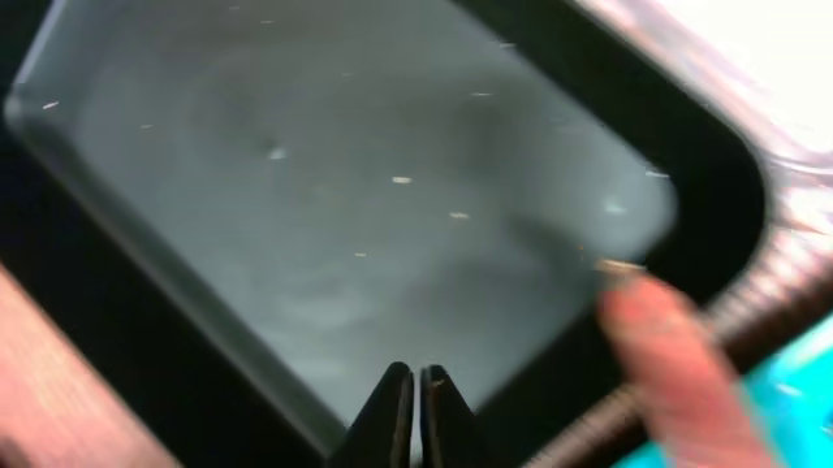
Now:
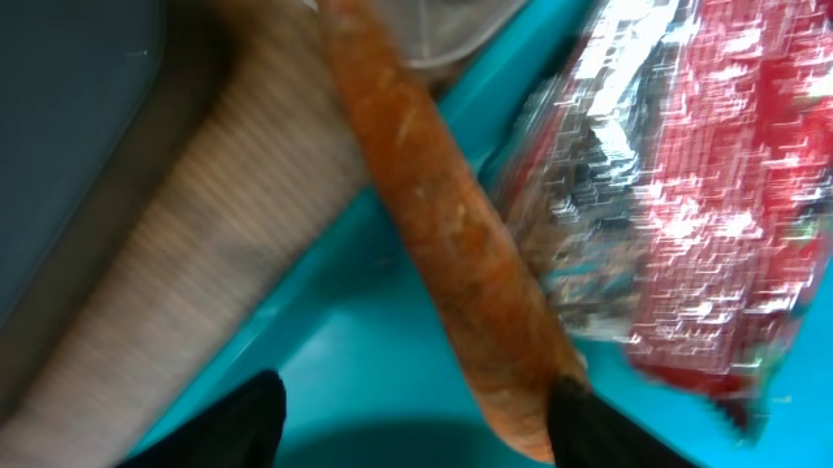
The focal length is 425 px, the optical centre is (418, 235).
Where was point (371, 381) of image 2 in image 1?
out of view
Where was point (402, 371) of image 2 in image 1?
out of view
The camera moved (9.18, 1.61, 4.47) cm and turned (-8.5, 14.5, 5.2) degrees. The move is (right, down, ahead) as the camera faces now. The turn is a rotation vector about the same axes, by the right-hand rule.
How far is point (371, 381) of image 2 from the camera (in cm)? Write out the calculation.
In image 1: out of view, so can't triangulate
Depth ≈ 12.8 cm
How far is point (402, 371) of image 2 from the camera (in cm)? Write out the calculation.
In image 1: out of view, so can't triangulate
Depth ≈ 12.7 cm
